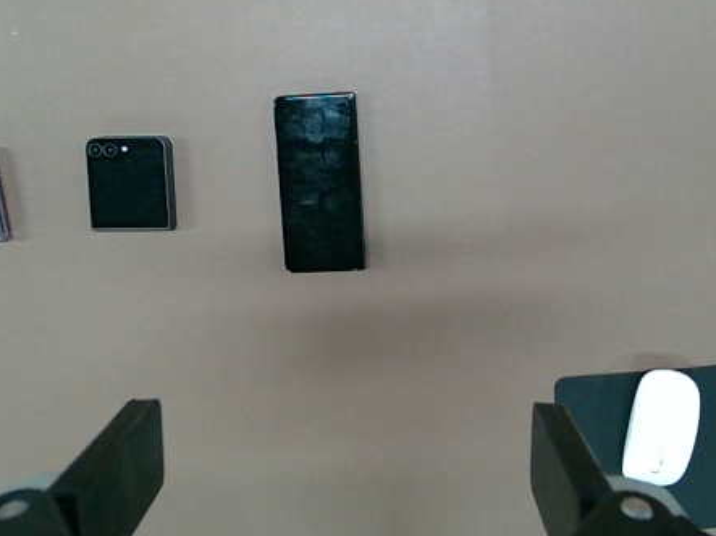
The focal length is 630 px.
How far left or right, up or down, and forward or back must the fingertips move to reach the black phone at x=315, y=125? 5.3 cm left; 7.7 cm up; 38.5 cm forward
